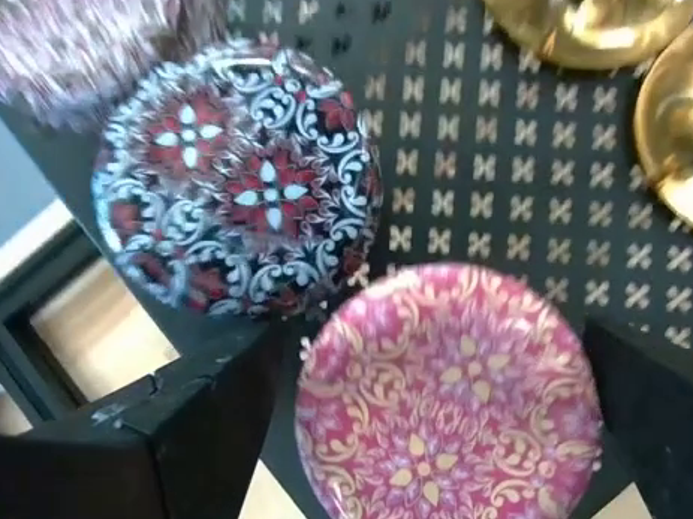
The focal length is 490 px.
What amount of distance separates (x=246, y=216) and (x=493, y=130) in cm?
7.8

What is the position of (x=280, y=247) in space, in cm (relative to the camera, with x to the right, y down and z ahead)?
(-1.4, -0.3, 10.4)

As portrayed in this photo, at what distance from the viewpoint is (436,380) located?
3.13 inches

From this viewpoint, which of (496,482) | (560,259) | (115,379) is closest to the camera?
(496,482)

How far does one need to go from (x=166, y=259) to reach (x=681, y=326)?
5.29 inches

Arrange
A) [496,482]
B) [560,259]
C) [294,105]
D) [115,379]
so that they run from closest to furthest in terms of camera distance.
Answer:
[496,482] → [294,105] → [560,259] → [115,379]

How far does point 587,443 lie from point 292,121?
0.083 meters

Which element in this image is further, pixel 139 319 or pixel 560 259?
pixel 139 319

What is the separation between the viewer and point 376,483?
8.0cm

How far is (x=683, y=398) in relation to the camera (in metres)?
0.070

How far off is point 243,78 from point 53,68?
0.046 m

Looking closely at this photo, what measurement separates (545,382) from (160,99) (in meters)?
0.096

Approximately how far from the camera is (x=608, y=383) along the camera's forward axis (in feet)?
0.298

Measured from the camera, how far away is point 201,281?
10.6cm

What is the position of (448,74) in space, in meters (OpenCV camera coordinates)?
(0.030, -0.055, 0.142)

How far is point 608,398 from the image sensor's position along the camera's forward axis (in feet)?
0.299

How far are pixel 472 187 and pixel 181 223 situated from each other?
7.9cm

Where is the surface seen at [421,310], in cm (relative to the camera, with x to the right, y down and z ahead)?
(1.3, 0.8, 8.0)

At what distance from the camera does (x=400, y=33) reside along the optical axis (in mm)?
145

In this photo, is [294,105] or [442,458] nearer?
[442,458]

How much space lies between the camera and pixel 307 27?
0.149 m

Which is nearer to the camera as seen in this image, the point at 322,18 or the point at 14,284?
the point at 322,18

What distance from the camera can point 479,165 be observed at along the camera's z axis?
13.8 cm
